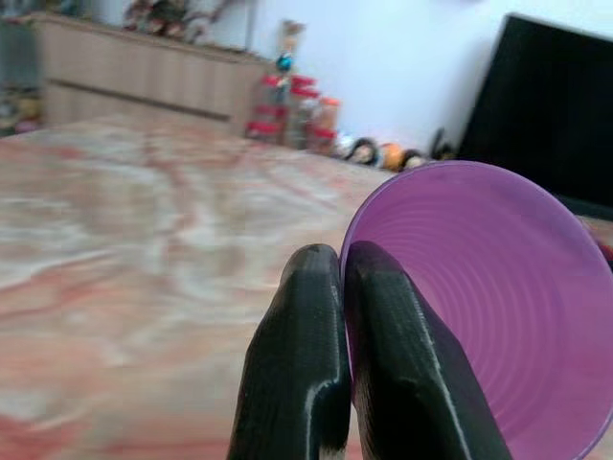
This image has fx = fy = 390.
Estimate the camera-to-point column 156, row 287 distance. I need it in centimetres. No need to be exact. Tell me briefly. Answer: It's about 31 cm away.
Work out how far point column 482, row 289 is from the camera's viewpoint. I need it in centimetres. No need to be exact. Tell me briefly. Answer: 13 cm, roughly.
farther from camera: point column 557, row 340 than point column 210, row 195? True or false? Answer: false
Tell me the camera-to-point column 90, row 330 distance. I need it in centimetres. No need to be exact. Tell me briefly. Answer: 25 cm from the camera.
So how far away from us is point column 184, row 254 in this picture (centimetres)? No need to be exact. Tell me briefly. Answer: That's 36 cm.
